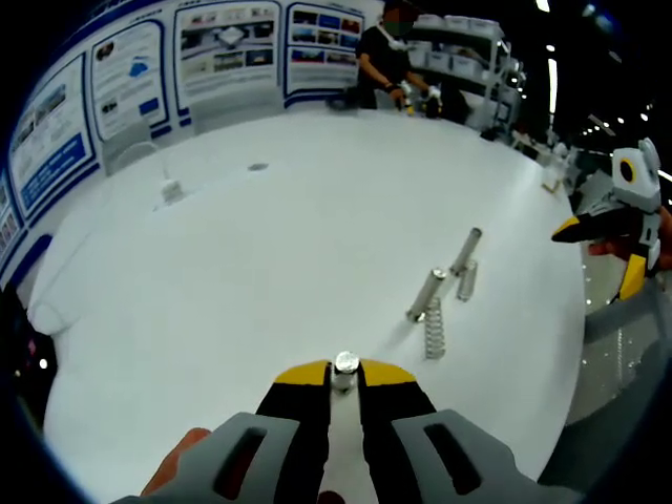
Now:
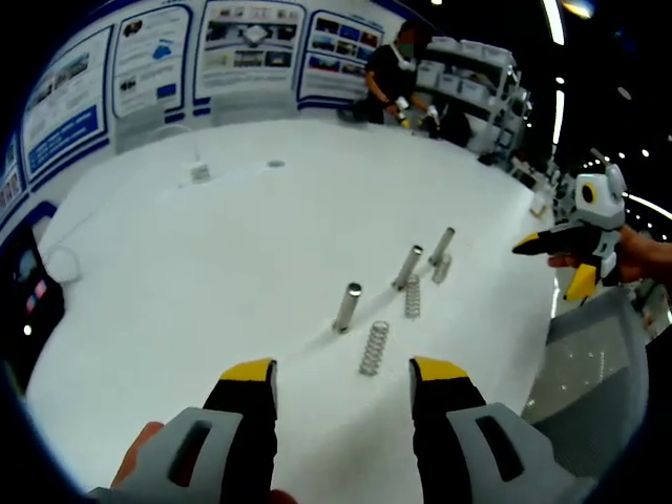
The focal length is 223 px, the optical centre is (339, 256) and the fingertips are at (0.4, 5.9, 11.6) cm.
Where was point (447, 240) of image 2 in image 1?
[473, 244]
